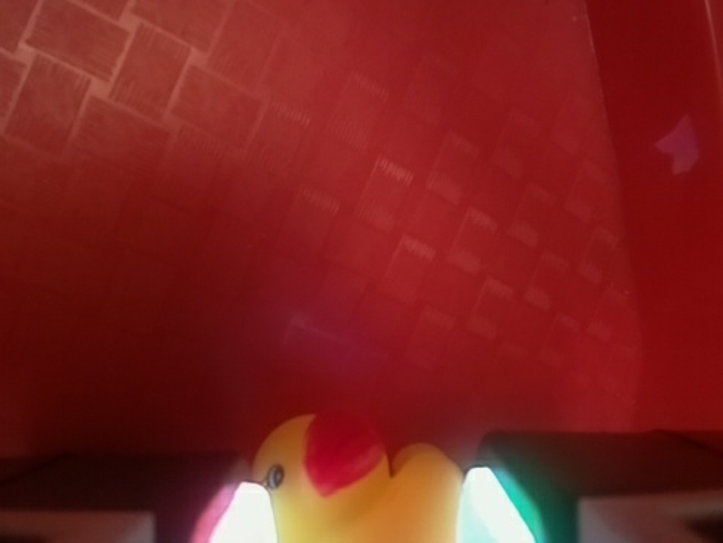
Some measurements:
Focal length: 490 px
Q1. Estimate how far from the lens the spot at (272, 444) is.
a) 0.033m
b) 0.016m
c) 0.067m
A1. c

Q2. what is distance of the spot at (604, 425) to the camera
a) 0.160m
b) 0.092m
c) 0.277m
A2. b

Q3. Next, the distance between the spot at (272, 444) and the spot at (669, 52).
a) 0.038m
b) 0.080m
A3. b

Q4. What's the z-distance of the spot at (346, 170) from the camera?
a) 0.065m
b) 0.033m
c) 0.128m
A4. a

Q5. Any idea how far the spot at (654, 157) is from the spot at (708, 207)?
a) 0.050m
b) 0.011m
c) 0.104m
d) 0.024m
A5. b

